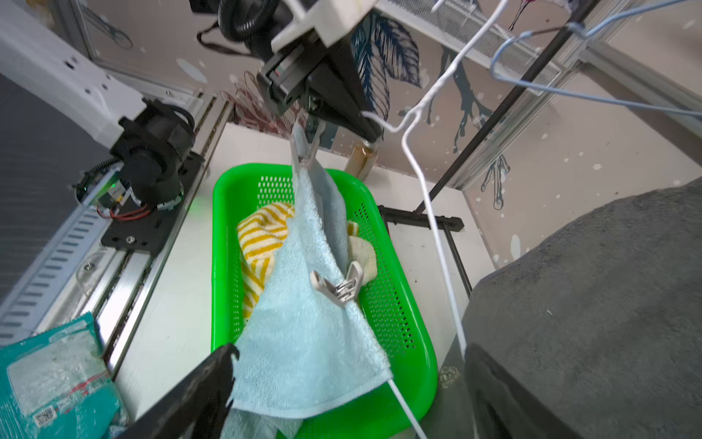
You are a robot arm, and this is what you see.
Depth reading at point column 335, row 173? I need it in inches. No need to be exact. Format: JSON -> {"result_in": 19}
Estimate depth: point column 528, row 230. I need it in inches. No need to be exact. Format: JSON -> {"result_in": 25}
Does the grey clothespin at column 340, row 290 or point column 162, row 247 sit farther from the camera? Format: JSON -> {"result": "point column 162, row 247"}
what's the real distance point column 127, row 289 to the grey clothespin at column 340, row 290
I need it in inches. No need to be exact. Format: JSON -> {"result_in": 13}
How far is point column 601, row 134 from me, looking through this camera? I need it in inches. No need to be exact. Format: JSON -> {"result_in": 20}
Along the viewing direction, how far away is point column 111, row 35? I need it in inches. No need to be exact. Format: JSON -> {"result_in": 20}
